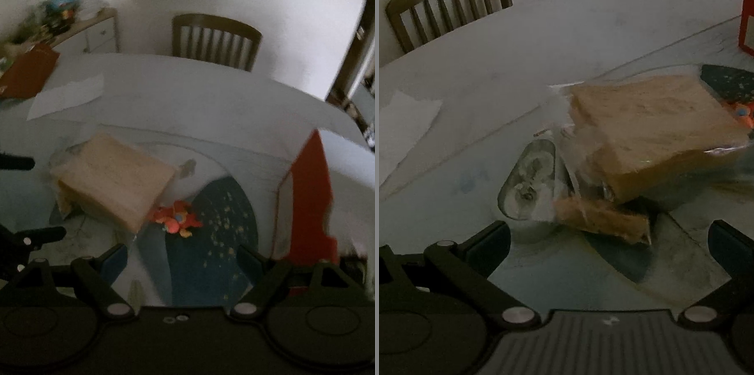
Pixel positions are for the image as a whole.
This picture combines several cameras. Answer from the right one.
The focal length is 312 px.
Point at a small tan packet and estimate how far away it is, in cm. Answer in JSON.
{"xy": [605, 219], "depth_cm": 16.9}
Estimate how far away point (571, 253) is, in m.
0.176
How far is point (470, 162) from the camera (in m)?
0.232
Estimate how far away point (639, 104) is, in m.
0.187
